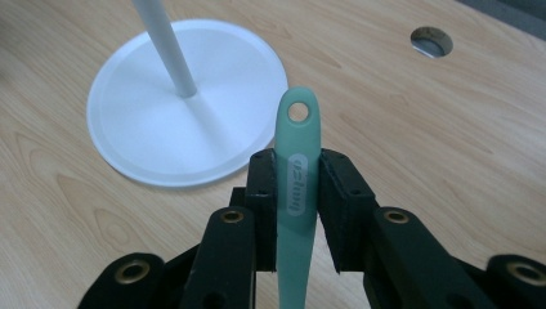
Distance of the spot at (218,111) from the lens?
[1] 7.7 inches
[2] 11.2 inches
[2]
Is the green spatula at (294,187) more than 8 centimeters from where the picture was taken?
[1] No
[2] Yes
[2]
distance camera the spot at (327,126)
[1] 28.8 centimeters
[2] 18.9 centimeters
[1]
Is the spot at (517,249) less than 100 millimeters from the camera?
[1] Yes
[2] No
[2]
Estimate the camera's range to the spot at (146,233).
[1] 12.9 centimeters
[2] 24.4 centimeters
[2]
